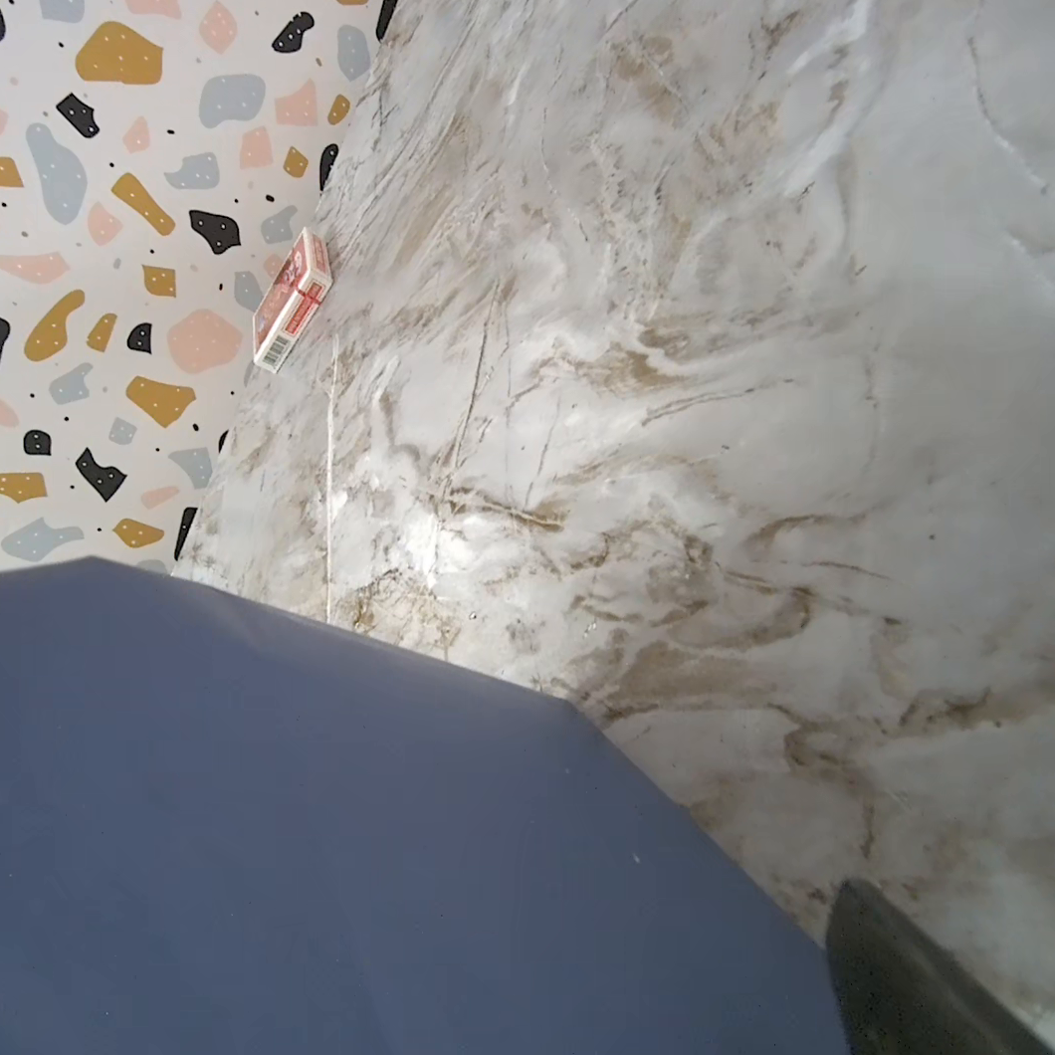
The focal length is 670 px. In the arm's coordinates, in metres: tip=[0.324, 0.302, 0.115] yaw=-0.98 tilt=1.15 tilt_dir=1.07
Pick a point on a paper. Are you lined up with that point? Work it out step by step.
Paper: at (195, 853)
Going straight down, the gripper lands at: (508, 917)
Error right in the image ≈ -0.004 m
Error up in the image ≈ 0.006 m
Image right, in the arm's axes = (cos(yaw), sin(yaw)) = (cos(-0.98), sin(-0.98)) = (0.557, -0.830)
Image up, in the arm's axes = (-sin(yaw), cos(yaw)) = (0.830, 0.557)
Move = error right × image right + error up × image up = -0.004 × (0.557, -0.830) + 0.006 × (0.830, 0.557) = (0.003, 0.007) m
Goal = tip + move = (0.324, 0.302) + (0.003, 0.007) = (0.327, 0.309) m
Distance to move = √(0.003² + 0.007²) = 0.008 m
Lined up (within 0.02 m)? 0.008 < 0.02, so yes
